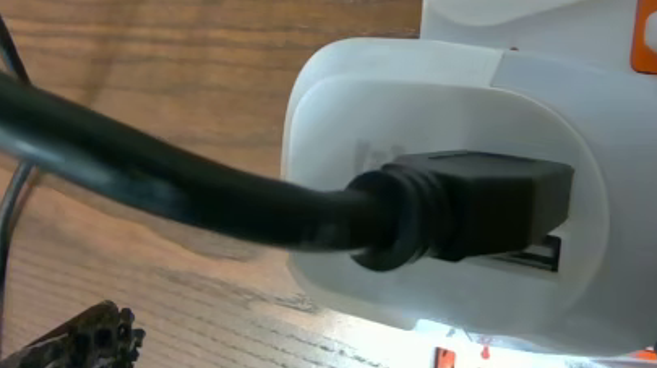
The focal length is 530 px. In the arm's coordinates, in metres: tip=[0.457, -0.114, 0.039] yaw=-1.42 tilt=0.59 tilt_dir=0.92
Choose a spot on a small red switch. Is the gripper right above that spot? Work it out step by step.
Small red switch: at (443, 362)
Going straight down, the gripper lands at: (370, 333)
Gap right in the image ~ 0.005 m
Gap up in the image ~ -0.015 m
Image right, in the arm's axes = (cos(yaw), sin(yaw)) = (cos(-1.42), sin(-1.42)) = (0.150, -0.989)
Image up, in the arm's axes = (-sin(yaw), cos(yaw)) = (0.989, 0.150)
Move = gap right * image right + gap up * image up = 0.005 * (0.150, -0.989) + (-0.015) * (0.989, 0.150) = (-0.014, -0.007) m
New position = tip + move = (0.457, -0.114) + (-0.014, -0.007) = (0.443, -0.121) m
Length of the move = sqrt((-0.014)**2 + (-0.007)**2) = 0.016 m
Lined up (within 0.02 m)? 0.016 < 0.02, so yes
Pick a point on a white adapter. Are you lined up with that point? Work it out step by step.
White adapter: at (649, 192)
Going straight down, the gripper lands at: (370, 333)
Gap right in the image ~ 0.044 m
Gap up in the image ~ 0.028 m
Image right, in the arm's axes = (cos(yaw), sin(yaw)) = (cos(-1.42), sin(-1.42)) = (0.150, -0.989)
Image up, in the arm's axes = (-sin(yaw), cos(yaw)) = (0.989, 0.150)
Move = gap right * image right + gap up * image up = 0.044 * (0.150, -0.989) + 0.028 * (0.989, 0.150) = (0.034, -0.039) m
New position = tip + move = (0.457, -0.114) + (0.034, -0.039) = (0.491, -0.153) m
Length of the move = sqrt(0.034**2 + (-0.039)**2) = 0.052 m
Lined up (within 0.02 m)? 0.052 >= 0.02, so no
